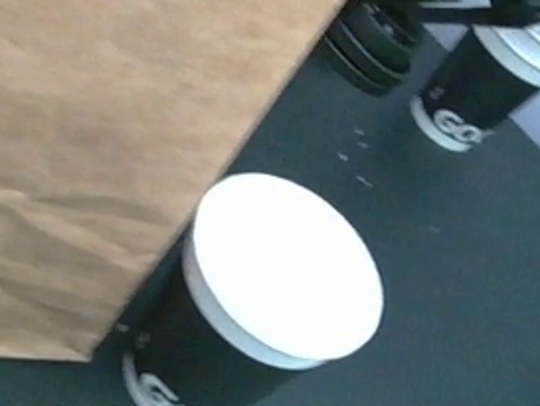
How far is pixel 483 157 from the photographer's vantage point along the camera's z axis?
2.236 ft

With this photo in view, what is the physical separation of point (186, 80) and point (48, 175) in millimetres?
60

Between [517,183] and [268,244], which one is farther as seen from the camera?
[517,183]

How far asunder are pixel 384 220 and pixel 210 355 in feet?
0.882

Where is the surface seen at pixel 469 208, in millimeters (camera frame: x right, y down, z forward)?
(158, 5, 622)

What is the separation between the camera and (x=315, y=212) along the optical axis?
1.129ft

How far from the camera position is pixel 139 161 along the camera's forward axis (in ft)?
0.832

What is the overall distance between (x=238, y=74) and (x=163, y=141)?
3.5cm

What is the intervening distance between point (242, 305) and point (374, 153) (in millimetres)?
329

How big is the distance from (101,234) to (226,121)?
0.072 m

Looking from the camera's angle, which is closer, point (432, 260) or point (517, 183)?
point (432, 260)

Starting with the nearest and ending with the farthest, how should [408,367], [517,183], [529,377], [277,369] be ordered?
[277,369] < [408,367] < [529,377] < [517,183]

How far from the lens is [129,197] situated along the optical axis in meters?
0.268

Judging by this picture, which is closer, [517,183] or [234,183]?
[234,183]

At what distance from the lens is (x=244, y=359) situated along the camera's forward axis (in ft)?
0.995

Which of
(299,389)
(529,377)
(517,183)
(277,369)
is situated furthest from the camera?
(517,183)

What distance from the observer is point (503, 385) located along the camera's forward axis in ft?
1.685

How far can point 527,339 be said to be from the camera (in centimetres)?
55.5

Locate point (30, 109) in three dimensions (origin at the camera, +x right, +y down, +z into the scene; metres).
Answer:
(-0.070, -0.027, 0.226)

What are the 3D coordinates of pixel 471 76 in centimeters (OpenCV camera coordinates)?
(15.7, -9.9, 61.1)

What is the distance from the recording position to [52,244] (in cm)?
28.4

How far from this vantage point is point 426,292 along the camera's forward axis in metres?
0.530

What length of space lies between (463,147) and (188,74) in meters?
0.478
